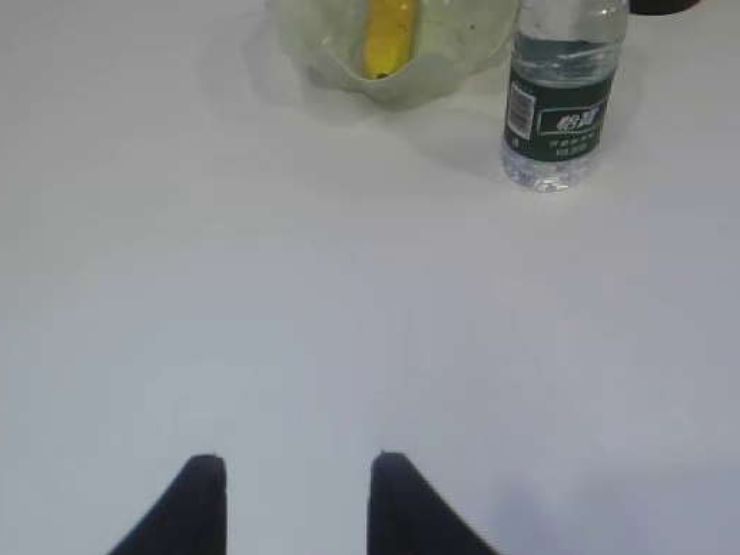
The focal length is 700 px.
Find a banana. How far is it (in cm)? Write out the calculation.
Pixel: (388, 32)
Edge pixels: (366, 36), (413, 41)
Apparent span = √((413 - 366)² + (41 - 36)²) = 47 px
Actual span ≈ 3.8 cm
Depth = focal length · actual span / apparent span = 700 · 3.8 / 47 = 56.6 cm
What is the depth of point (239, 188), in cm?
51.8
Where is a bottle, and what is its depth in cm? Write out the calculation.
Pixel: (566, 39)
Edge pixels: (510, 82), (607, 100)
Apparent span = √((607 - 510)² + (100 - 82)²) = 99 px
Actual span ≈ 5.7 cm
Depth = focal length · actual span / apparent span = 700 · 5.7 / 99 = 40.3 cm
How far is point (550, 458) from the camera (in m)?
0.36
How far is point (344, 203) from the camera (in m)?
0.49
